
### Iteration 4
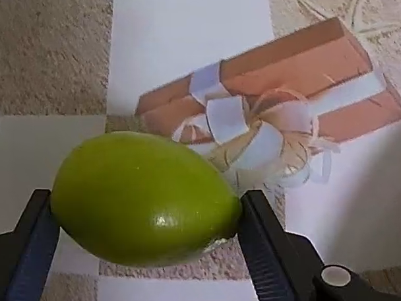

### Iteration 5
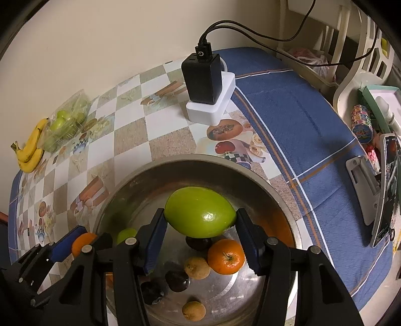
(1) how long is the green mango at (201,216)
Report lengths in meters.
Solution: 0.052
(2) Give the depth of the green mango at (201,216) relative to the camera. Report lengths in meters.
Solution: 0.096
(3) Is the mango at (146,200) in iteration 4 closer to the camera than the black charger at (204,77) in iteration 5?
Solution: Yes
